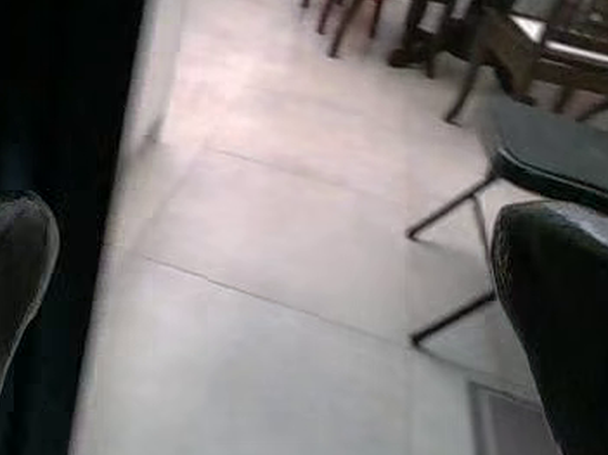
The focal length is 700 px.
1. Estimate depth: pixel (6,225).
8.1 centimetres.
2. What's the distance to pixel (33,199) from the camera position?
9.4 centimetres.
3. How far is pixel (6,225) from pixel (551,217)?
7.0 centimetres.
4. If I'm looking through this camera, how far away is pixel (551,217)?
9.5 centimetres.
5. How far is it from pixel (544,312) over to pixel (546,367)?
0.7 centimetres.
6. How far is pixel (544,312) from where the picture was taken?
9.3 centimetres.
